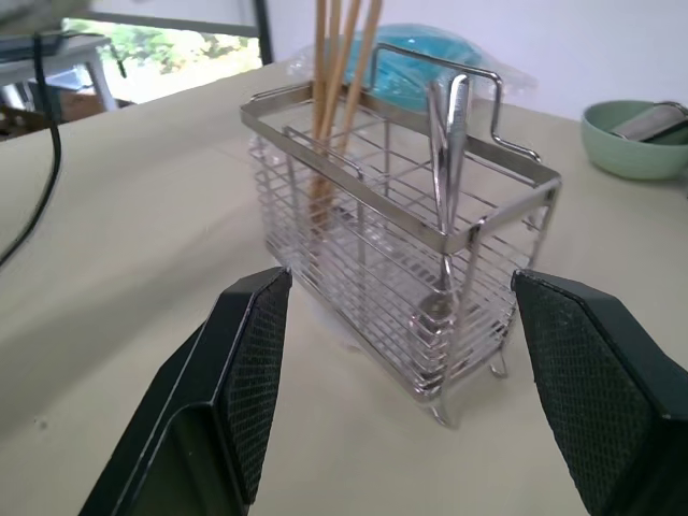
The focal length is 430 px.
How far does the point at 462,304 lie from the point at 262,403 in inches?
6.15

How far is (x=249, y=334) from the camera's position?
2.75 inches

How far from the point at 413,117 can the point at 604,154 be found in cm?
32.6

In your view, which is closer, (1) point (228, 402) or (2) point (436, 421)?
(1) point (228, 402)

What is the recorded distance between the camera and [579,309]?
0.072m

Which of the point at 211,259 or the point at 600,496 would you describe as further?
the point at 211,259

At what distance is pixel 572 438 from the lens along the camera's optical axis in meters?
0.074

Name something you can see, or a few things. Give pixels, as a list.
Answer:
- blue packet (415, 44)
- metal spoon (447, 182)

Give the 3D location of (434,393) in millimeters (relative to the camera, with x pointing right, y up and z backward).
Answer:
(59, -85, -264)

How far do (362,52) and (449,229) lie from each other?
0.501ft

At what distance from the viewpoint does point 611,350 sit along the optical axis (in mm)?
64

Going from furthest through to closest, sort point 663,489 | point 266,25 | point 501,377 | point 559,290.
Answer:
point 266,25
point 501,377
point 559,290
point 663,489

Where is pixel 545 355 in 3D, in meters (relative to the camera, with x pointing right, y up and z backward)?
(0.041, -0.020, -0.085)

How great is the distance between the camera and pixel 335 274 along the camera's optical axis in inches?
12.68

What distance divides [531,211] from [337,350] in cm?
15.9

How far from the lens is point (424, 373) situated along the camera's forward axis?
0.878ft

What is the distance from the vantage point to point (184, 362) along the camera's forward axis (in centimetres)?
6.2

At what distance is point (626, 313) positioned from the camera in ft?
0.231
